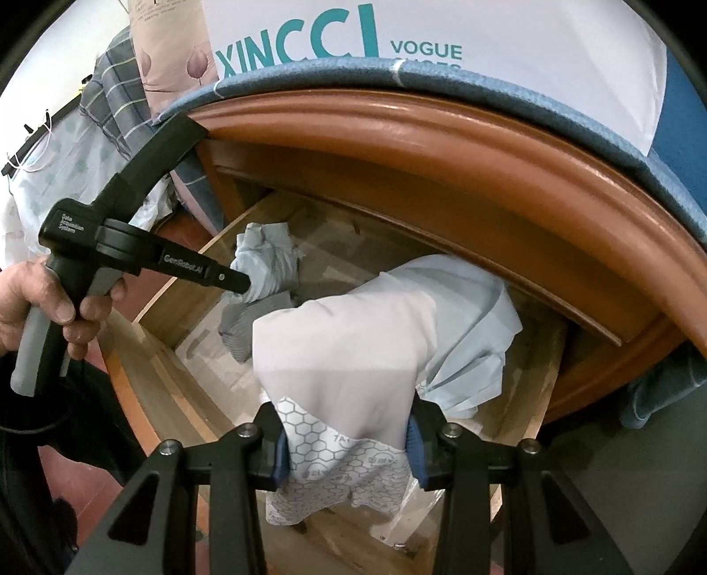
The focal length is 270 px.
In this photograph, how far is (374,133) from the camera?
3.42 inches

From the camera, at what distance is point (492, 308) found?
0.592 ft

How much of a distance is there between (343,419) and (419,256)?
0.880 feet

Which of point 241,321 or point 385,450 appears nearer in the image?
point 385,450

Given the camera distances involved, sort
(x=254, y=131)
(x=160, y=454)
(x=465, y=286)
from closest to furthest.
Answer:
(x=160, y=454), (x=254, y=131), (x=465, y=286)

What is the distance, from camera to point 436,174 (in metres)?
0.083

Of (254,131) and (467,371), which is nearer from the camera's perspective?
(254,131)

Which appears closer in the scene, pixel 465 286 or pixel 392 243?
pixel 465 286

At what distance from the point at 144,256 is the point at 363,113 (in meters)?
0.129

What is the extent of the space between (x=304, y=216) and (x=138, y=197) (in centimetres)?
28.3

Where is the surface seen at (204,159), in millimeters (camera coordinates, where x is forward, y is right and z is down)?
(243, -165, -166)

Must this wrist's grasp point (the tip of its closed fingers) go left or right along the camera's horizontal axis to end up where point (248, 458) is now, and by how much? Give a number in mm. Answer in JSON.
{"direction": "left", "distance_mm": 32}

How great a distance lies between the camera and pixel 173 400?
0.570ft

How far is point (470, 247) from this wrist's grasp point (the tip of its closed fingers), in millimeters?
94

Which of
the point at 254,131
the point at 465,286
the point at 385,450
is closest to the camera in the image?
the point at 385,450

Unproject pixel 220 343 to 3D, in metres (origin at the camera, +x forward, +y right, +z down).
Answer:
(0.285, -0.149, 0.044)

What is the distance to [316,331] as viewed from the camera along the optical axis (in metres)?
0.093

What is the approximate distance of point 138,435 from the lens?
4.15 inches

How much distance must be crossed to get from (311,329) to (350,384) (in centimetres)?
2.3

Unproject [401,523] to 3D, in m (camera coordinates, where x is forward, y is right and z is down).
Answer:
(0.170, 0.043, 0.184)

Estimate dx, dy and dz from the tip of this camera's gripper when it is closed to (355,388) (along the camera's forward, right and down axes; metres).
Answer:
(-0.041, 0.001, -0.008)

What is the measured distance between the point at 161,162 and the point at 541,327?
0.352m

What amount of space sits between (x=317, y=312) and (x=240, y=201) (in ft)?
0.901

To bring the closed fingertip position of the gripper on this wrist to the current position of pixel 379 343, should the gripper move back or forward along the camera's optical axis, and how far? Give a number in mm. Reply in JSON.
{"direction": "back", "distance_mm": 36}

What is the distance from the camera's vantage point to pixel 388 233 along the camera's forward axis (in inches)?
12.93

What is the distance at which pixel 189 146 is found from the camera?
0.427 feet

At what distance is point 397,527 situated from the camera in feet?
0.554
